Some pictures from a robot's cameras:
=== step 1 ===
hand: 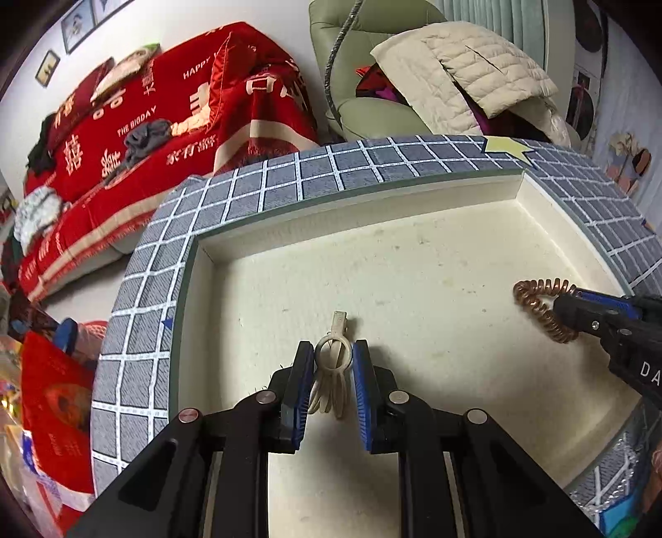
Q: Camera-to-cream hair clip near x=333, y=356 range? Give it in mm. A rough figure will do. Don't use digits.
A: One hundred twenty-eight millimetres
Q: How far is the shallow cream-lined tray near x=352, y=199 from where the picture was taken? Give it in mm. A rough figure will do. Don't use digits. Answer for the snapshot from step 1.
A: One hundred seventy-one millimetres
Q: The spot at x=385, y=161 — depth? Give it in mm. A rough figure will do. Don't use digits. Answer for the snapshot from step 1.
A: Two hundred fifty-three millimetres
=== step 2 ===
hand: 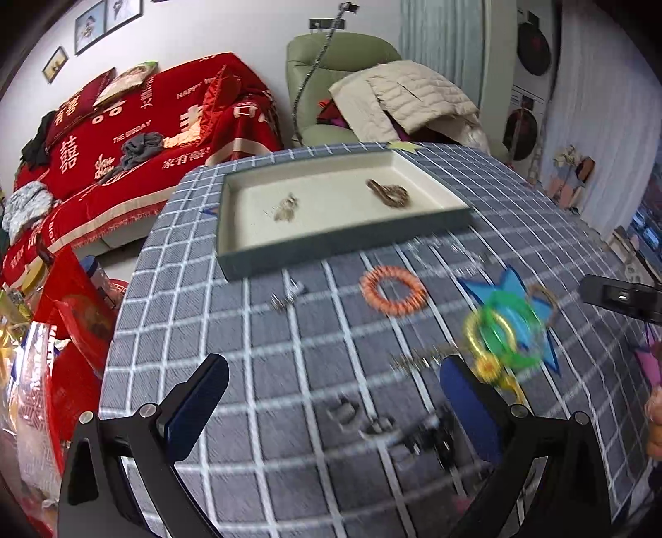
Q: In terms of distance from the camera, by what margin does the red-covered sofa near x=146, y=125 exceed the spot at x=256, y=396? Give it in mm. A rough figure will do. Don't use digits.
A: Eight hundred sixty-two millimetres
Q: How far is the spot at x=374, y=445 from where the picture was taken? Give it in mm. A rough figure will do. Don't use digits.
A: One hundred thirty-seven millimetres
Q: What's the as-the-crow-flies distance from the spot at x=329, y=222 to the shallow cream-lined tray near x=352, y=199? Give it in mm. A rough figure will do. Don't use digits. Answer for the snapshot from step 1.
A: Twenty-four millimetres
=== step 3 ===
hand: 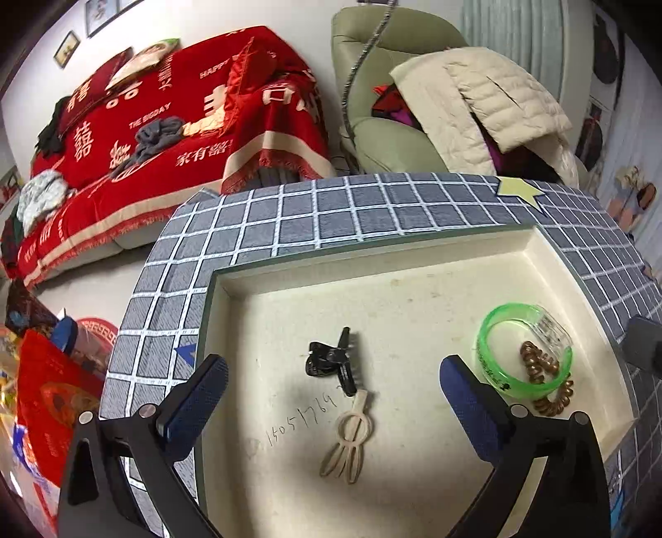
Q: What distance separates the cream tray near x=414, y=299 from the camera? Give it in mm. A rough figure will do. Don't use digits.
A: One hundred eighty-two millimetres
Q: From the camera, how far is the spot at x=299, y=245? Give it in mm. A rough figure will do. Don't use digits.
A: Two hundred thirty-three millimetres
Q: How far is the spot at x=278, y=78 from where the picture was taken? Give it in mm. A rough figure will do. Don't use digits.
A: Eight hundred thirty-eight millimetres
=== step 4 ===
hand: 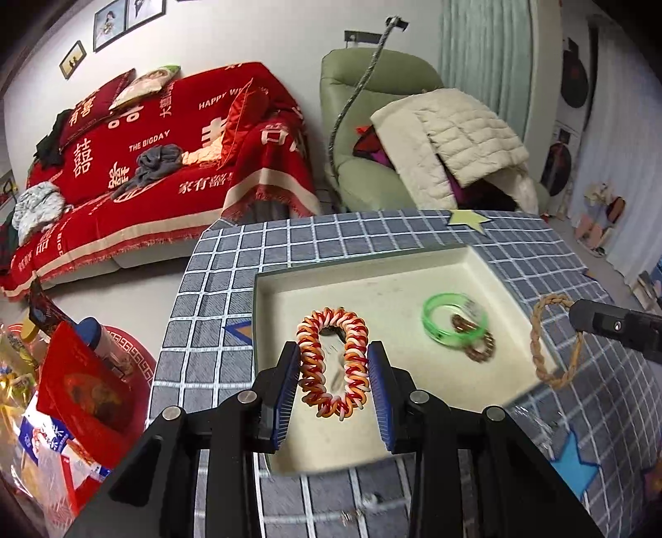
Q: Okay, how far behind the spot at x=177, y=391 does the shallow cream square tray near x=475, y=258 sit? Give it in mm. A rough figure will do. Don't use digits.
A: One hundred eight millimetres
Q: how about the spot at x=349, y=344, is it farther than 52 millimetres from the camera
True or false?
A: True
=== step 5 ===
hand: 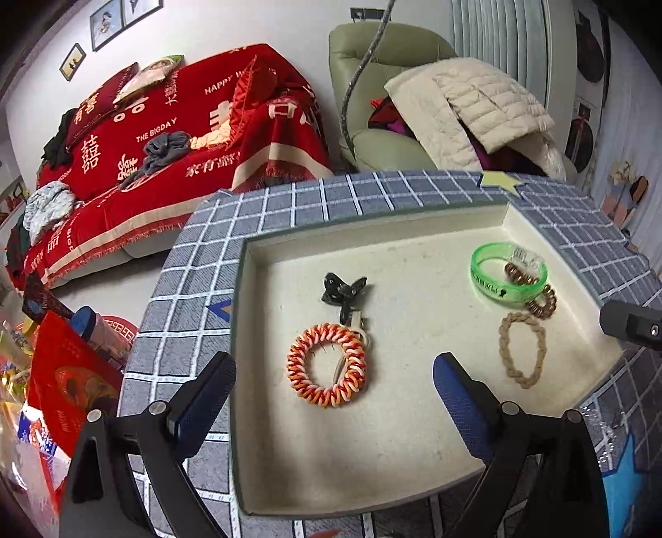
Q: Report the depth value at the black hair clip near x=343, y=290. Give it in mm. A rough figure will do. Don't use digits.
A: One hundred eighty-five millimetres
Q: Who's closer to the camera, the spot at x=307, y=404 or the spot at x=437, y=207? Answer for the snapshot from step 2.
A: The spot at x=307, y=404
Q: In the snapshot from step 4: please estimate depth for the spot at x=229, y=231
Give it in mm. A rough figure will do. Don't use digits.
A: Four hundred four millimetres
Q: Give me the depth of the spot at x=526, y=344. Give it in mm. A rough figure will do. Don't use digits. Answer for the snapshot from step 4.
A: Two hundred thirty-one millimetres
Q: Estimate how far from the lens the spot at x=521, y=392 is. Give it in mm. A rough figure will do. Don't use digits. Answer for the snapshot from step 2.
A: One hundred forty-five millimetres
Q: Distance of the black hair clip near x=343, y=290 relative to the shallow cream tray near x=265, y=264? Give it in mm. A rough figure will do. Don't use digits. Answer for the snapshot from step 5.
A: Eighty-nine millimetres
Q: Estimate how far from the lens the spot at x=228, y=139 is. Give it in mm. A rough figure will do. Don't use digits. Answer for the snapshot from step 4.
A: Eight hundred sixty-nine millimetres
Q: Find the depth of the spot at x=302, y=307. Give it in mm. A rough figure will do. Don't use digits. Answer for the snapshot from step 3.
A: One hundred eighty-five millimetres
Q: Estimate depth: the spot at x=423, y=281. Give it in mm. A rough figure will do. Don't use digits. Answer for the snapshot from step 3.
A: One hundred ninety-one millimetres
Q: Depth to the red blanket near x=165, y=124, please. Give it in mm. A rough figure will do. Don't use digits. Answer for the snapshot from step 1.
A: Eight hundred sixty-five millimetres
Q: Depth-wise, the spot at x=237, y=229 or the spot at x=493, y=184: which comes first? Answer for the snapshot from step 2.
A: The spot at x=237, y=229
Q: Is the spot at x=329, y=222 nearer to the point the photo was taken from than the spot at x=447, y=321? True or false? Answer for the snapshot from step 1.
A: False
